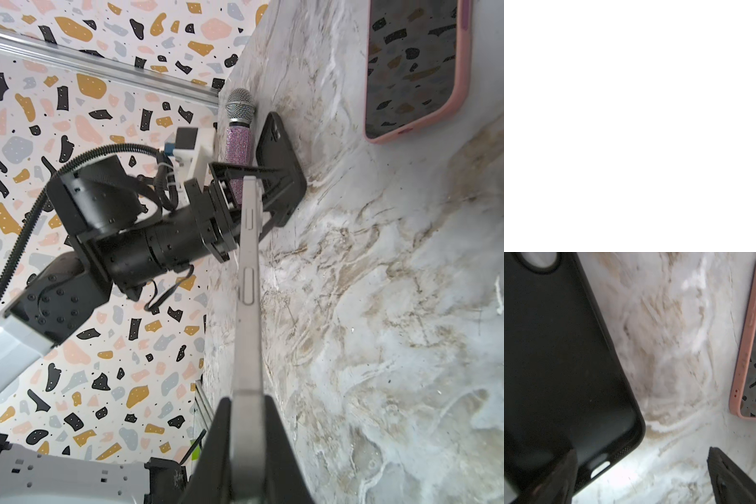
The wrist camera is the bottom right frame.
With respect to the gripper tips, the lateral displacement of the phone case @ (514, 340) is 6 centimetres left.
